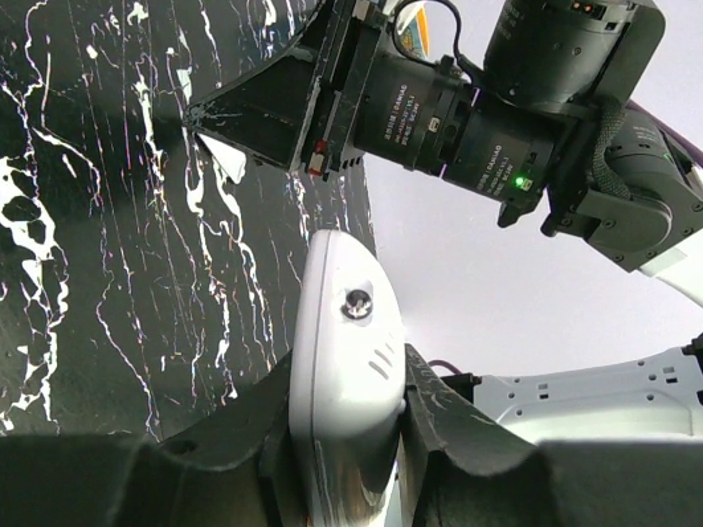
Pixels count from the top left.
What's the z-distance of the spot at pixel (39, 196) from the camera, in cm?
22.5 centimetres.

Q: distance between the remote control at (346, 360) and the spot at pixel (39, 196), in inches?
7.8 inches.

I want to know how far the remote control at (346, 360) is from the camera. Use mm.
87 millimetres.

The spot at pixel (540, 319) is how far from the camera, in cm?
78.7 centimetres.

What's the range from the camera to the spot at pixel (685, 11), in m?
0.667 metres.

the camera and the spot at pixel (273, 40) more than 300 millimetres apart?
Yep.

